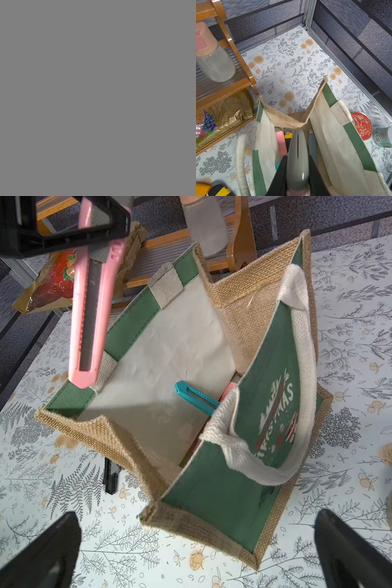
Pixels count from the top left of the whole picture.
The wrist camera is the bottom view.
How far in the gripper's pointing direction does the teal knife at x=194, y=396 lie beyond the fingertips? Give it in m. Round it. Still 0.24m.
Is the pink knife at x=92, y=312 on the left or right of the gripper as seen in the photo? That's left.
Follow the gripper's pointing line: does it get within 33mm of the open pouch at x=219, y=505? no
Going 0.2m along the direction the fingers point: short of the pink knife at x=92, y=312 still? no
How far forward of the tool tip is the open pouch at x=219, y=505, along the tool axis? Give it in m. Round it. Still 0.07m.
